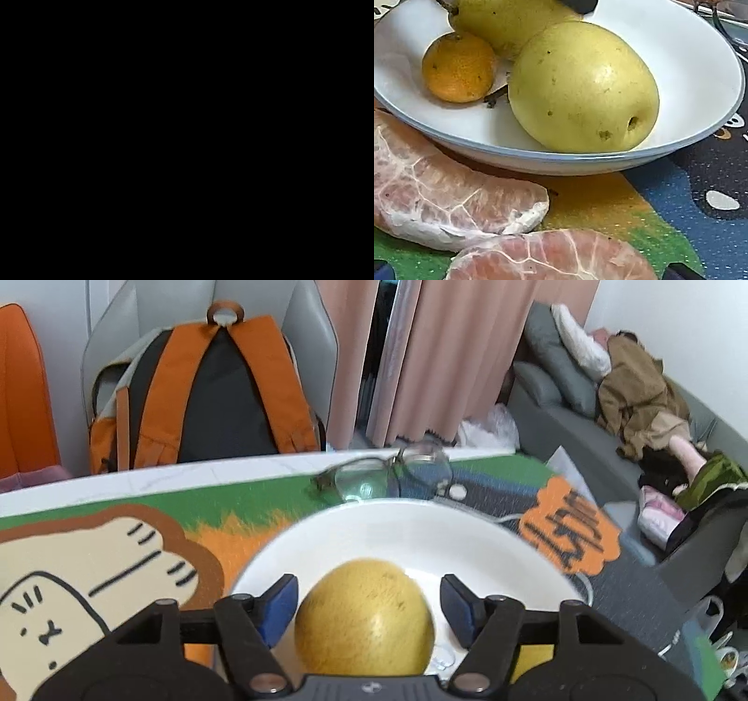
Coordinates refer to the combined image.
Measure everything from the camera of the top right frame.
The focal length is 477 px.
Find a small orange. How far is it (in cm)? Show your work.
Location: (459, 68)
Endpoints: (421, 68), (497, 68)
Size in the image = 497 − 421 = 76 px
Real size ≈ 4.0 cm
Depth = focal length × real size / size in the image = 477 × 4.0 / 76 = 25.1 cm
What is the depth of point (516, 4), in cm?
24.3
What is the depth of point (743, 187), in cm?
22.3
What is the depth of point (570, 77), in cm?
18.5
